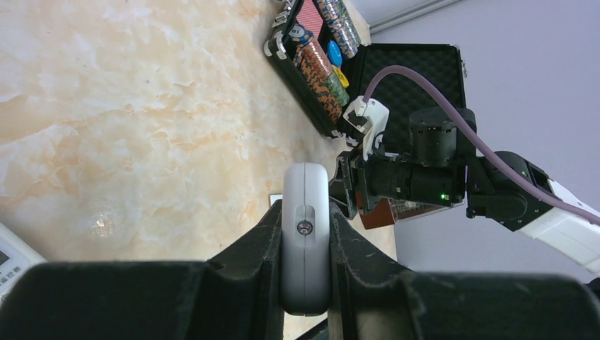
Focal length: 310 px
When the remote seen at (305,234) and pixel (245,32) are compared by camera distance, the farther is pixel (245,32).
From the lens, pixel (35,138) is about 20.5 centimetres away.
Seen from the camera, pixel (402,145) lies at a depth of 54.0 centimetres.
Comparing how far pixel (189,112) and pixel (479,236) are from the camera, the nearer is pixel (189,112).
